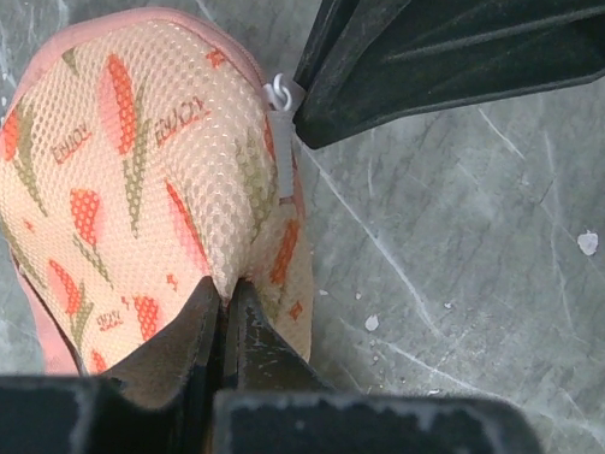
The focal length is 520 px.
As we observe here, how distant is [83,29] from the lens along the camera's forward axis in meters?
0.168

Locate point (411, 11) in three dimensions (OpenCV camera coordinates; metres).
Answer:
(0.023, -0.047, 0.115)

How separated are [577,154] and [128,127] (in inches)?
7.91

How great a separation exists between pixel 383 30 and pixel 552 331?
198 millimetres

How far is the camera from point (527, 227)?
0.834 ft

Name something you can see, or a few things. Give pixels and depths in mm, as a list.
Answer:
- laundry bag (143, 177): 157 mm

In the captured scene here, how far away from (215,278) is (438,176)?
15.7 cm

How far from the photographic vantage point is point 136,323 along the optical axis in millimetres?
175

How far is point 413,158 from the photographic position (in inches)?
10.04

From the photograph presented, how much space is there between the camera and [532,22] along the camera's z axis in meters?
0.119

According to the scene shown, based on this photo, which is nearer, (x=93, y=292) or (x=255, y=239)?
(x=255, y=239)

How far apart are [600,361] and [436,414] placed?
0.266 meters

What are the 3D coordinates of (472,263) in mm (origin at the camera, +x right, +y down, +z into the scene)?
(81, 17, 259)

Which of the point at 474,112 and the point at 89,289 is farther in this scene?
the point at 474,112

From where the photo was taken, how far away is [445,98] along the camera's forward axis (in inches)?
5.58

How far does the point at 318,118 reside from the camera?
141 mm

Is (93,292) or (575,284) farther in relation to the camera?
(575,284)

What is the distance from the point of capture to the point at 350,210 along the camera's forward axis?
0.261m
